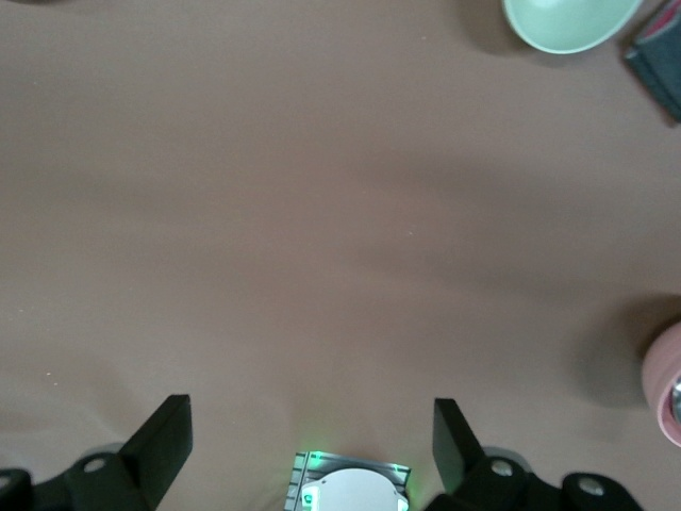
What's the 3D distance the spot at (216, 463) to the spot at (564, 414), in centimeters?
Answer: 57.0 centimeters
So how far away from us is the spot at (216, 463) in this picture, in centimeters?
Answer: 69.6 centimeters
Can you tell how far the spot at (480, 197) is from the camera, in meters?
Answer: 0.483 meters
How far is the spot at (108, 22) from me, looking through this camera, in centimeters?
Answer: 41.4 centimeters
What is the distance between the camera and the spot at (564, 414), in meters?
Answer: 0.627 meters
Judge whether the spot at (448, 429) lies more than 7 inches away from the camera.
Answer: no
